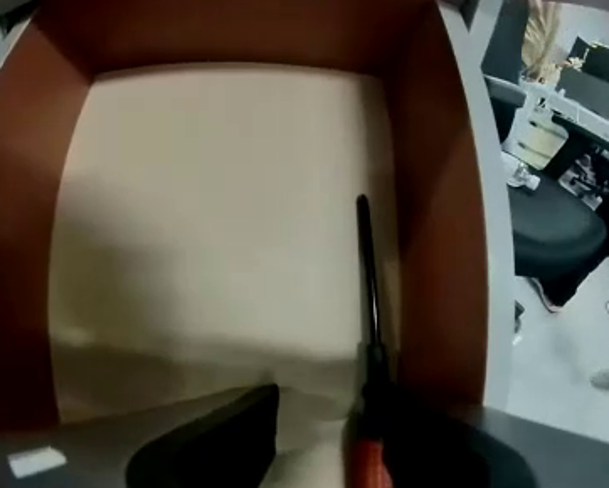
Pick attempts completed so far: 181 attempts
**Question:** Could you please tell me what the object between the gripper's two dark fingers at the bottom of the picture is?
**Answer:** A screwdriver

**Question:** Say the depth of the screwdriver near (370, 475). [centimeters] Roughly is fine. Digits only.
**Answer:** 9

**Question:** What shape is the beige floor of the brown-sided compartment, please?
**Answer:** Roughly rectangular

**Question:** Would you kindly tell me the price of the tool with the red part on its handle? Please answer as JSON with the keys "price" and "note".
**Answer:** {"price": null, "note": "The price can't be told from the photo."}

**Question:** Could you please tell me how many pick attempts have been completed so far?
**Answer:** So far, 181 pick attempts have been completed.

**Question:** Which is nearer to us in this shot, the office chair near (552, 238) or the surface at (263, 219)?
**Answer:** surface at (263, 219)

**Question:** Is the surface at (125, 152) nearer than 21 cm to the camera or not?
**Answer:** yes

